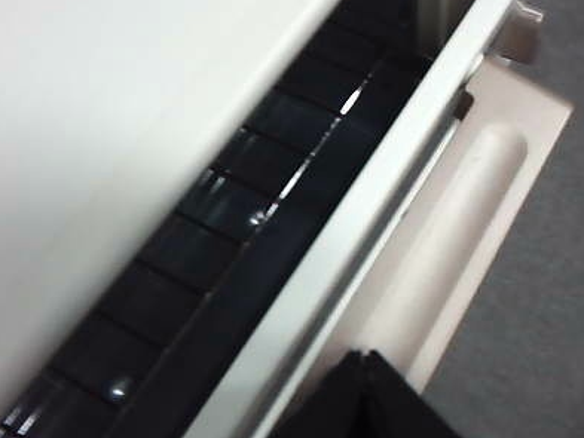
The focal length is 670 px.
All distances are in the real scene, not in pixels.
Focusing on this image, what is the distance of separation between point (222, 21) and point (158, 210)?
0.134ft

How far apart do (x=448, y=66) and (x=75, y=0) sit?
0.080 m

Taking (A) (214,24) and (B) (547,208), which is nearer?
(A) (214,24)

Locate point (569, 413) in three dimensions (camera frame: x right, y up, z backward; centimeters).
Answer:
(12.1, -8.5, -28.2)

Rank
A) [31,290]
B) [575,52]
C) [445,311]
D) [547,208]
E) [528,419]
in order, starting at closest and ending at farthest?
1. [31,290]
2. [445,311]
3. [528,419]
4. [547,208]
5. [575,52]

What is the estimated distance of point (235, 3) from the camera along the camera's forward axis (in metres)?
0.139

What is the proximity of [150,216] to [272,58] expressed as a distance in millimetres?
39

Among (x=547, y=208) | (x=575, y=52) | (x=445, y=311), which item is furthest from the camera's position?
(x=575, y=52)

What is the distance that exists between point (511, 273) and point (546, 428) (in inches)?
2.87

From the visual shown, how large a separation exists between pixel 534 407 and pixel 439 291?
0.145 meters

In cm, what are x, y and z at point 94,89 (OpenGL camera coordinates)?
(-3.7, 2.5, -13.4)

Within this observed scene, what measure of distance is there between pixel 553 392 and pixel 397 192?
18.5 cm

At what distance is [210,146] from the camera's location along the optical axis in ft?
0.421

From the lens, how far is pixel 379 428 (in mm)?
98

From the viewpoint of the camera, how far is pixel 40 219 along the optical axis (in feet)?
0.402

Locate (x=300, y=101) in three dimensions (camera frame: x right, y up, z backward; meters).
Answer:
(0.005, 0.061, -0.352)

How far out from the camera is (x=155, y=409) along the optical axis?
0.287 metres

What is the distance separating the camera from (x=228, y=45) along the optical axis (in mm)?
135

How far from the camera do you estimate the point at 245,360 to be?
4.91 inches

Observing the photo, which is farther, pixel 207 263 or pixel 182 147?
pixel 207 263

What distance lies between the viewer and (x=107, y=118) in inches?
5.13

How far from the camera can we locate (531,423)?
283 millimetres

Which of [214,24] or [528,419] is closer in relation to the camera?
[214,24]
